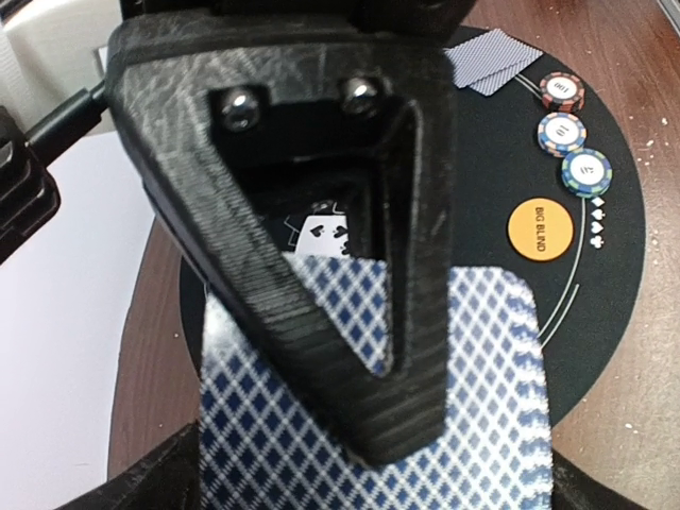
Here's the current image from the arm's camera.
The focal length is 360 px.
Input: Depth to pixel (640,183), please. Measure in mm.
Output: 208 mm.
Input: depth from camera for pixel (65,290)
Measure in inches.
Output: 14.6 in.
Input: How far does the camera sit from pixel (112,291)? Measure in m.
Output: 0.433 m.
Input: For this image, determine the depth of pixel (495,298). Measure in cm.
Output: 7.1 cm.
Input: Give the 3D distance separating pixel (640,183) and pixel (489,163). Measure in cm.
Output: 12.8 cm.
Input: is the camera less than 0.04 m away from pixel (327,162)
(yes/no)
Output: No.
